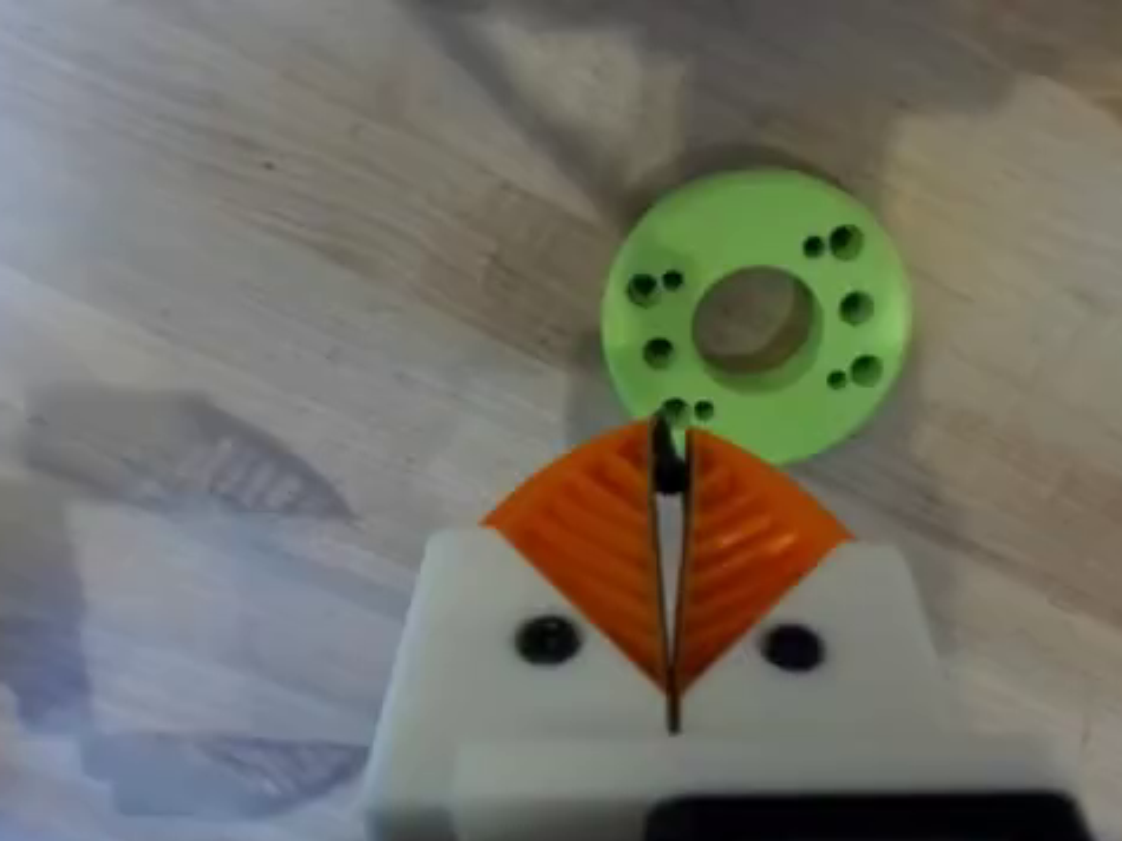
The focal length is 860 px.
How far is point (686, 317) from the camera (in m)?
0.246
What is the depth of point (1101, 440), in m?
0.284
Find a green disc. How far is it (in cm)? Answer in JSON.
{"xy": [749, 220], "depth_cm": 23.5}
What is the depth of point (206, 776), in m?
0.339
